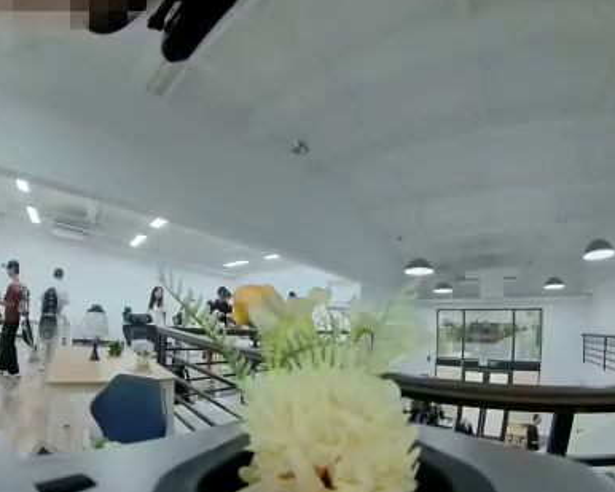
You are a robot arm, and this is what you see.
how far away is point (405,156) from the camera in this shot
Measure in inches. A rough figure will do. 128 in.
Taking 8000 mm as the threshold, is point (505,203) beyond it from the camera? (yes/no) No.
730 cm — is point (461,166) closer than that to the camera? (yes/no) Yes.
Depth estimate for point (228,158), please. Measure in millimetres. 3017 mm.
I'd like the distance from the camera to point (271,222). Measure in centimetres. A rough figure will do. 356 cm.
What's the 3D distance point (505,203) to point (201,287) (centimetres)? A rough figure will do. 762 cm.
